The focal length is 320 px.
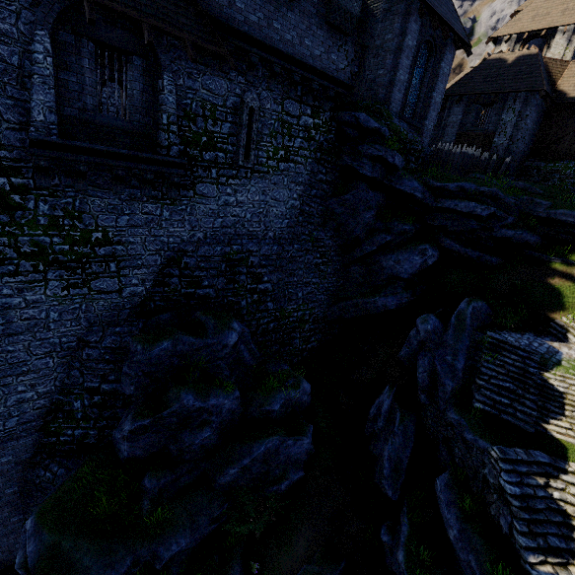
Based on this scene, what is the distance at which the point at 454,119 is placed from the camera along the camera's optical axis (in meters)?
24.1

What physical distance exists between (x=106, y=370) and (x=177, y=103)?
968cm

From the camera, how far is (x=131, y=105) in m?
10.3

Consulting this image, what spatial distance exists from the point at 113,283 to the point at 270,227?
6903 mm

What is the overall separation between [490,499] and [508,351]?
21.0ft

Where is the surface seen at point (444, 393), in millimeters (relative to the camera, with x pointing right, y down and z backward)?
(6821, 4571, -13454)

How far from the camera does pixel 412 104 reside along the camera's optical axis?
1816 cm

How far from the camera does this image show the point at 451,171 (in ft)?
66.0

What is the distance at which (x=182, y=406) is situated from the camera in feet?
35.1

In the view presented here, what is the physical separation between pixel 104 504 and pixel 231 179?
1201 centimetres

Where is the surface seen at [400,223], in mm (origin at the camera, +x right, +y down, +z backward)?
(6356, -3584, -17404)

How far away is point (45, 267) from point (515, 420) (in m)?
17.6

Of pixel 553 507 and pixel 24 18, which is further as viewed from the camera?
pixel 553 507

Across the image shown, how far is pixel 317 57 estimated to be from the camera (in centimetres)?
1269

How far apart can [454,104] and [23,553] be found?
3354cm

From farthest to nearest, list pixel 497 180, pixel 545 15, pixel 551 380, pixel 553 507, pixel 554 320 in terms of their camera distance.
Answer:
pixel 545 15 → pixel 497 180 → pixel 554 320 → pixel 551 380 → pixel 553 507

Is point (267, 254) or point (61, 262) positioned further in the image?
point (267, 254)

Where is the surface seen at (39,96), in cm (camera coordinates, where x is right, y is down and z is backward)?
(-645, -500, -848)

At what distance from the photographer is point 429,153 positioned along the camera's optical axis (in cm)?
2011

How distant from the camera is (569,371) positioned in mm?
12995

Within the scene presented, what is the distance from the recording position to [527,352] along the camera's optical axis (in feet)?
45.9

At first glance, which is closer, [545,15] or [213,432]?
[213,432]

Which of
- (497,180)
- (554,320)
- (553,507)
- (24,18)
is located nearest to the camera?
(24,18)
